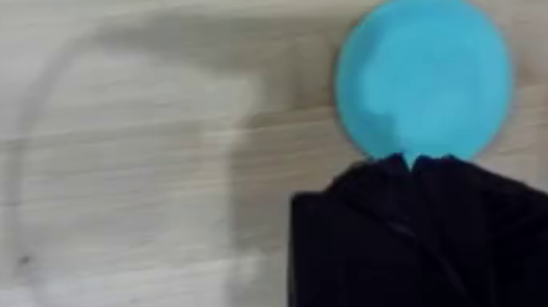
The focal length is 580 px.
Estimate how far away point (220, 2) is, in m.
0.37
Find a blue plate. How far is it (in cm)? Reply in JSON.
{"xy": [426, 62], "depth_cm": 37.7}
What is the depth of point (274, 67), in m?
0.37
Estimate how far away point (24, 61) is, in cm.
35.8
